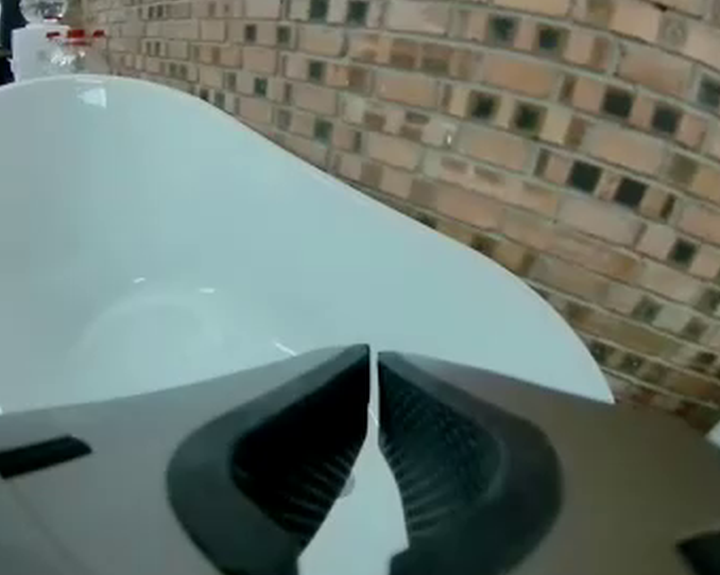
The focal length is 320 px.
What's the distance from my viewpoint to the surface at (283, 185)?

~0.65 m.

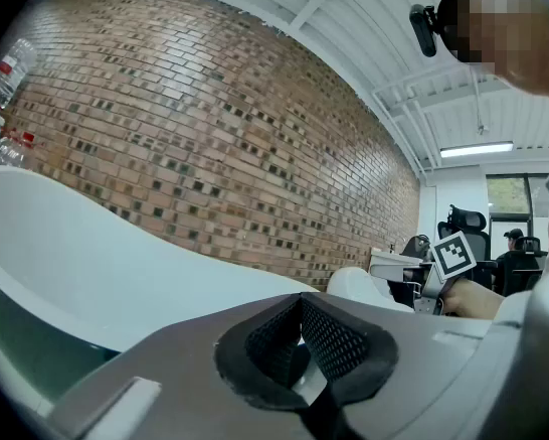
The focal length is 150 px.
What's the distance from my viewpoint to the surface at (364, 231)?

~1.32 m.

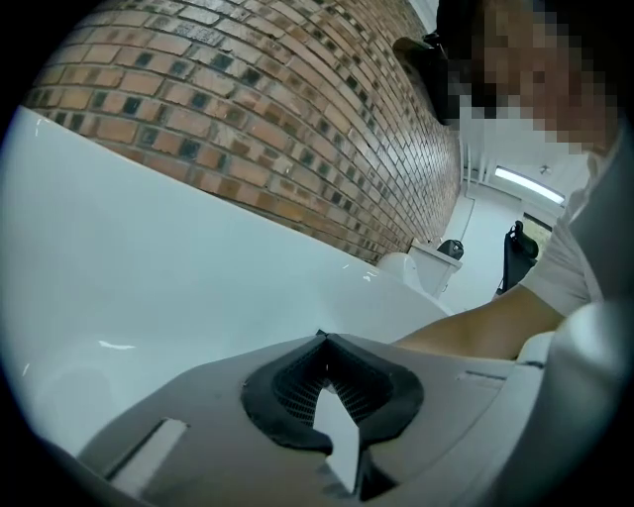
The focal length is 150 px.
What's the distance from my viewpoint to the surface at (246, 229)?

~0.35 m.

